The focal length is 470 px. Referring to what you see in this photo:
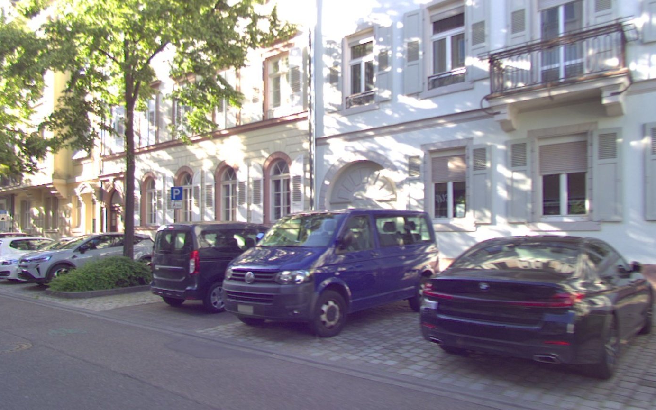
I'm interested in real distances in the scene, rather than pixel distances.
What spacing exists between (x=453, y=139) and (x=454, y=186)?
219cm

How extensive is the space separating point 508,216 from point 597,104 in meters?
2.92

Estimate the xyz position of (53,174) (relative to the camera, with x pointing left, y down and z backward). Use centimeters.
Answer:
(1532, -168, -2540)

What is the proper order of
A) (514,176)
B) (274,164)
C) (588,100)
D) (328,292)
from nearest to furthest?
(328,292), (588,100), (514,176), (274,164)

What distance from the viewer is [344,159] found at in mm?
14400

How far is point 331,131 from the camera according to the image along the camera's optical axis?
14.8 metres

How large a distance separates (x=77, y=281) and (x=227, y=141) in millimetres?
7862

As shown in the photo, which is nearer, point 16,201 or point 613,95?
point 613,95

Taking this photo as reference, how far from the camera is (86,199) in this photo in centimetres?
2450

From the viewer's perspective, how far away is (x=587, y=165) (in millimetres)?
10818

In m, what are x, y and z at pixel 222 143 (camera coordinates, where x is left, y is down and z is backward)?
(4.06, -2.28, -17.93)

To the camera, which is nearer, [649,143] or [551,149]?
[649,143]

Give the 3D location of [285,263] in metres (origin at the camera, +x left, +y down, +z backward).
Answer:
(0.61, 0.81, -6.64)

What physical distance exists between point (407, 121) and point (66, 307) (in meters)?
9.67

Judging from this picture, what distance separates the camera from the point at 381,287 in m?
7.83

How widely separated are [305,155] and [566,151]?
7.47m

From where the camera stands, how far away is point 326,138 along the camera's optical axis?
14.8m

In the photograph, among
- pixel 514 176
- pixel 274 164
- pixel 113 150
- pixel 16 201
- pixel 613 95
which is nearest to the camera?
pixel 613 95

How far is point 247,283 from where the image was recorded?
23.0 ft

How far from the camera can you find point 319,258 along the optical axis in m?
6.81

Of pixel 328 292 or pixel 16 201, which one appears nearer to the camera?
pixel 328 292

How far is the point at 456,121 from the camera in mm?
12341

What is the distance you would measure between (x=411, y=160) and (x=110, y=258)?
933 centimetres
